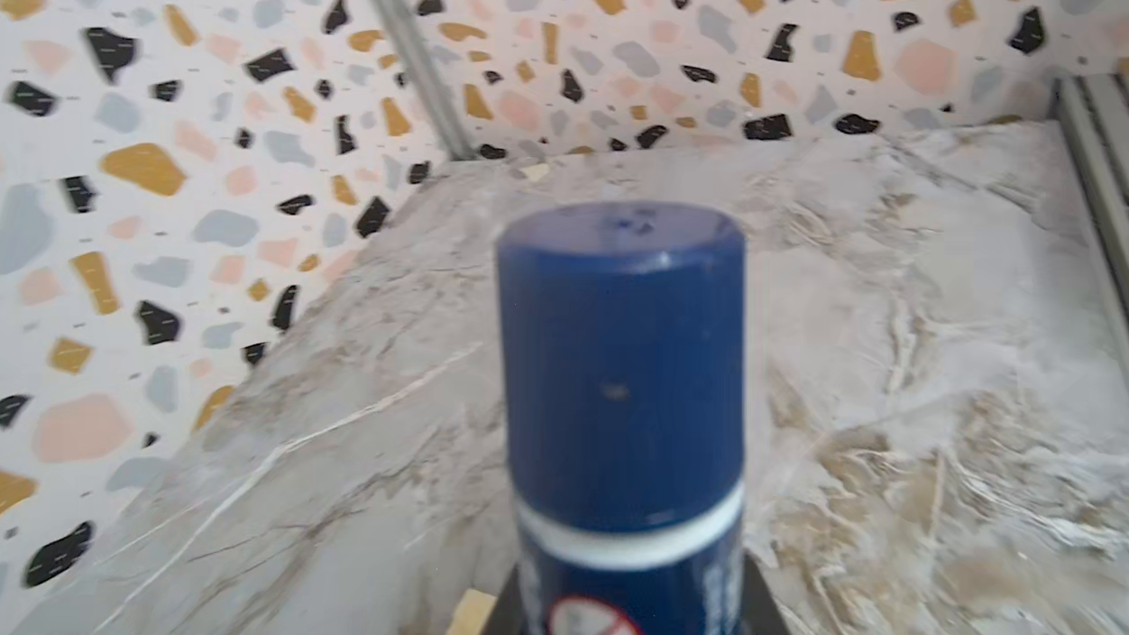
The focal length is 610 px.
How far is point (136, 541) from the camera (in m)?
0.464
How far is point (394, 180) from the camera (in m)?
0.783
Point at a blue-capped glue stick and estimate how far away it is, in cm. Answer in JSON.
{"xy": [622, 280], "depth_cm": 5.1}
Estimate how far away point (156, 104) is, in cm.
53.8
